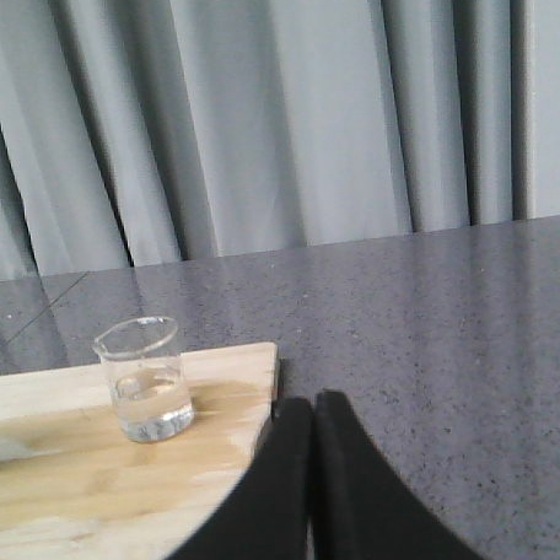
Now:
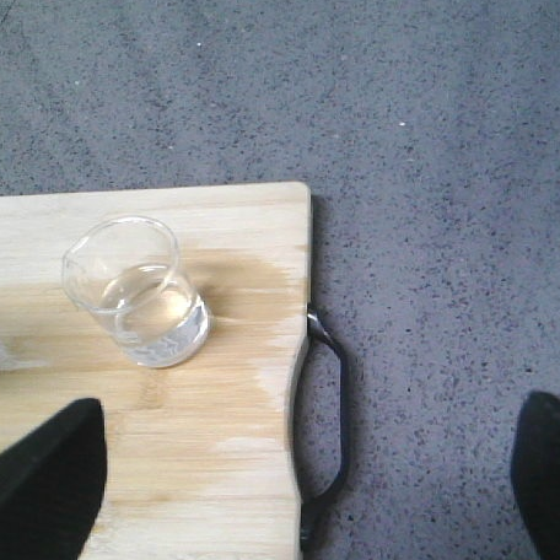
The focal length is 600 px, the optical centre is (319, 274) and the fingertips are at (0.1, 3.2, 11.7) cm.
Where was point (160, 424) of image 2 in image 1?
[147, 471]
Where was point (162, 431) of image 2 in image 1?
[149, 475]
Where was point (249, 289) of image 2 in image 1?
[228, 395]
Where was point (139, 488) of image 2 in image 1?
[126, 508]
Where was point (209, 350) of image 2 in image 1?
[191, 429]
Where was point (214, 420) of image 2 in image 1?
[192, 465]
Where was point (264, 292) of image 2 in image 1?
[239, 396]
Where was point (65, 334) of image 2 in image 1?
[77, 433]
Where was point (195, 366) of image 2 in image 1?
[180, 438]
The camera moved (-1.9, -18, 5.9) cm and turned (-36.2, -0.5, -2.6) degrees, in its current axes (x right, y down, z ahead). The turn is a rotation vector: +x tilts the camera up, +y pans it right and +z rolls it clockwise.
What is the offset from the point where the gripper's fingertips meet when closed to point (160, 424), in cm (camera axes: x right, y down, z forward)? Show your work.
Same point in image 1: (147, 471)
Lens distortion: small
Without the rotation = (147, 471) rotated by (36.2, 0.5, 2.6) degrees = (152, 71)
Parallax in y = 71 − 424 = -353 px
Pixels from centre = 71 − 274 = -203 px
Depth = (focal length × move down − pixels from centre × move ahead) ÷ parallax = (600 × (-18) − (-203) × 5.9) ÷ (-353) = (-10800 − (-1197.7)) ÷ (-353) = -9602.3 ÷ (-353) = 27.2 cm
Right of the camera = (x − centre x) × depth ÷ focal length = (160 − 319) × 27.2 ÷ 600 = -7.2 cm
Down from the camera = (y − centre y) × depth ÷ focal length = (424 − 274) × 27.2 ÷ 600 = 6.8 cm
From the fingertips = (right, down, depth) − fingertips = (-7.2, 6.8, 27.2) − (0.1, 3.2, 11.7) = (-7.3, 3.6, 15.5) cm
Between the fingers? no
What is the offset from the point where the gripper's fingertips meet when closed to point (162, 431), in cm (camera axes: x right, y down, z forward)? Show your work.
Same point in image 1: (149, 475)
Lens distortion: small
Without the rotation = (149, 475) rotated by (36.2, 0.5, 2.6) degrees = (155, 75)
Parallax in y = 75 − 431 = -356 px
Pixels from centre = 75 − 274 = -199 px
Depth = (focal length × move down − pixels from centre × move ahead) ÷ parallax = (600 × (-18) − (-199) × 5.9) ÷ (-356) = (-10800 − (-1174.1)) ÷ (-356) = -9625.9 ÷ (-356) = 27.0 cm
Right of the camera = (x − centre x) × depth ÷ focal length = (162 − 319) × 27.0 ÷ 600 = -7.1 cm
Down from the camera = (y − centre y) × depth ÷ focal length = (431 − 274) × 27.0 ÷ 600 = 7.1 cm
From the fingertips = (right, down, depth) − fingertips = (-7.1, 7.1, 27.0) − (0.1, 3.2, 11.7) = (-7.2, 3.9, 15.3) cm
Between the fingers? no
